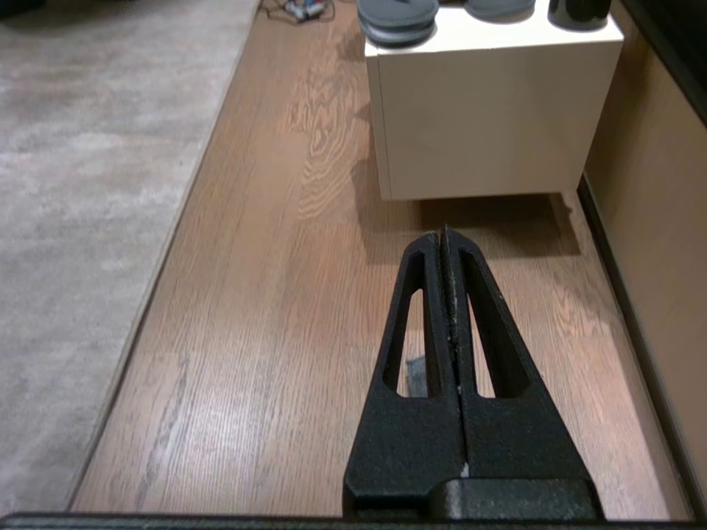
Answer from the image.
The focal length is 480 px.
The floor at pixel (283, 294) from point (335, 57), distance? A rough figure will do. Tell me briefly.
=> roughly 35 inches
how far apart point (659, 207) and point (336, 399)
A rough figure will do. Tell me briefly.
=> Roughly 23 inches in a straight line.
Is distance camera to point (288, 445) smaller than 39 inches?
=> yes
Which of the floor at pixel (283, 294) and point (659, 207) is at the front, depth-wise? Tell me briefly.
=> Point (659, 207) is nearer the lens.
